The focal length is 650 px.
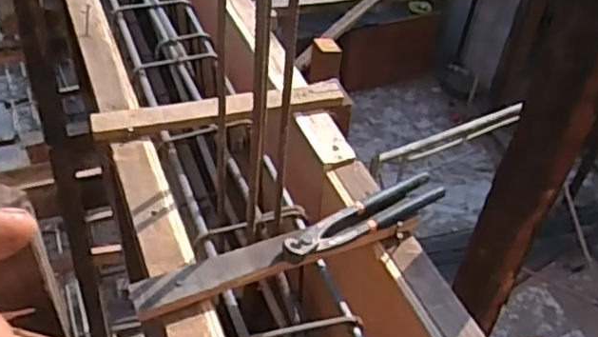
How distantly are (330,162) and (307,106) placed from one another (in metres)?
0.10

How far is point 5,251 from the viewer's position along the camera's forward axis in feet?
0.68

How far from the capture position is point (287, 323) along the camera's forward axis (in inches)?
30.57

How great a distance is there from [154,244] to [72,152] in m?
0.78

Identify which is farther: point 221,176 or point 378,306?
point 221,176

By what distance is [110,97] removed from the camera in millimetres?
900

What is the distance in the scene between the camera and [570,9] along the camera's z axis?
687mm

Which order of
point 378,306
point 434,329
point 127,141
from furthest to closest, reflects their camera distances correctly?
1. point 127,141
2. point 378,306
3. point 434,329

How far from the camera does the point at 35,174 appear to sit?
1438 millimetres

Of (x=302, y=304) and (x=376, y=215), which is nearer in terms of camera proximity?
(x=376, y=215)

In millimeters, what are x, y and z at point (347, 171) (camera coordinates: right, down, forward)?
(63, 4, 835)

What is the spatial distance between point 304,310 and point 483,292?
0.869ft

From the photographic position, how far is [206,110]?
0.87 metres

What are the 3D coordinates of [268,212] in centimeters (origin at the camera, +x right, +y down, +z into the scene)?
(-3.8, 5.5, 80.3)

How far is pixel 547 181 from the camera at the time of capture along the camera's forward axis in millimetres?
802

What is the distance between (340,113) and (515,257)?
321 millimetres

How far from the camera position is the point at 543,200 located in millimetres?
827

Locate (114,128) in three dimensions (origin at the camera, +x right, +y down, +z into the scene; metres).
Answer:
(-0.238, -0.051, 0.841)

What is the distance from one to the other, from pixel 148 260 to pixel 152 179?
117mm

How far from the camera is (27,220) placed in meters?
0.21

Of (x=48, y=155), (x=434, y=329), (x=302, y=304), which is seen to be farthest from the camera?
(x=48, y=155)

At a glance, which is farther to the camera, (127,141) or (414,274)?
(127,141)

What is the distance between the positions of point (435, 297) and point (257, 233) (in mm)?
232
